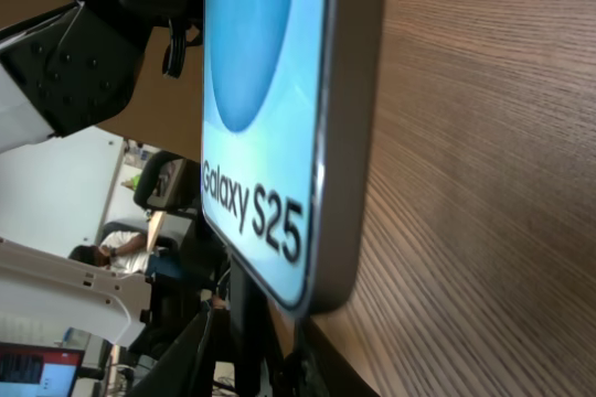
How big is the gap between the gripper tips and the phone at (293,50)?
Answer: The gap is 2.9 in.
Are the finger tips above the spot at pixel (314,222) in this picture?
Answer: No.
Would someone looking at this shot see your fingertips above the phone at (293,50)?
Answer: No.
